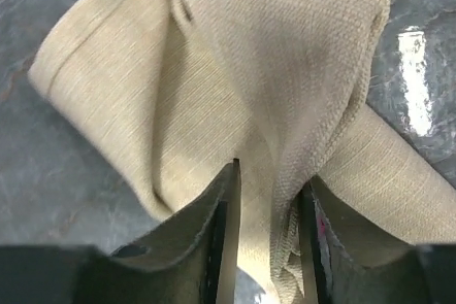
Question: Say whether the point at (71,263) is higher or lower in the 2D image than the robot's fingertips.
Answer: In the 2D image, the point at (71,263) appears lower than the robot's fingertips.

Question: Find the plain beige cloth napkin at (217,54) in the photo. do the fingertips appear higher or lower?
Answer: In the photo, the fingertips appear lower than the plain beige cloth napkin at (217,54).

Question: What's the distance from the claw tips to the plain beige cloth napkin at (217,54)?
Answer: Distance is 4.7cm.

